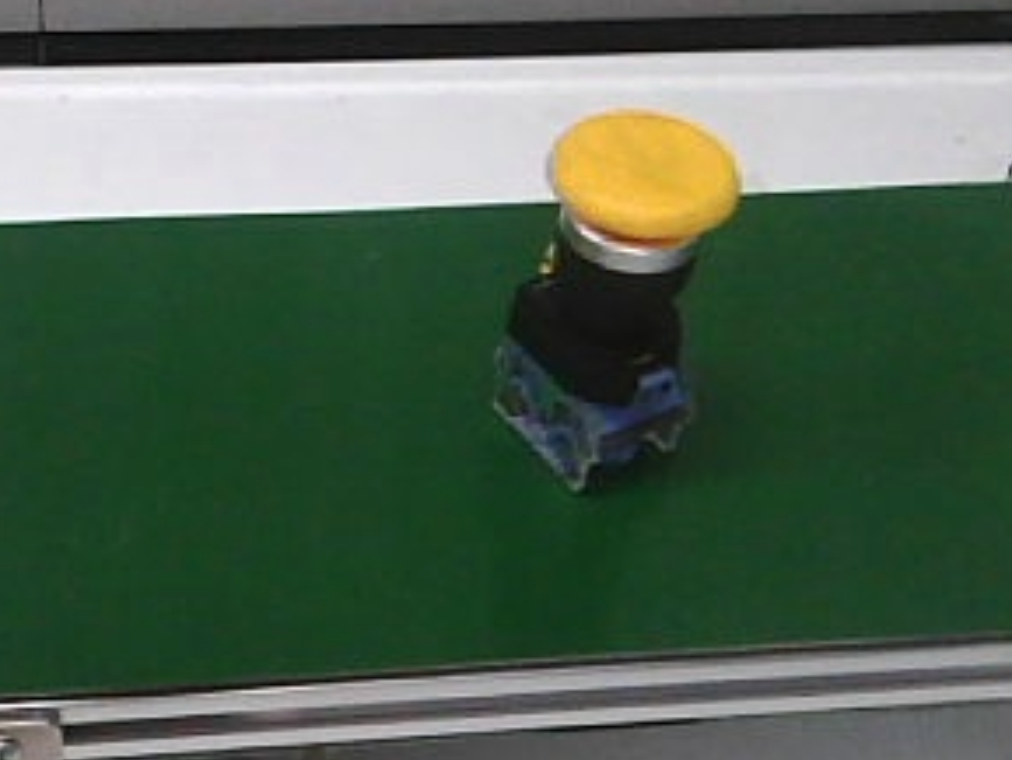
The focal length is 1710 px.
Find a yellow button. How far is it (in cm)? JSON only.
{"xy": [639, 176], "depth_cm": 33.7}
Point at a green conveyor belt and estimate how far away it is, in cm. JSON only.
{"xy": [78, 457], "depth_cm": 38.2}
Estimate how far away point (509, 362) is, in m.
0.383
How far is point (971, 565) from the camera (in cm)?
37.0
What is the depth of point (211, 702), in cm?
34.1
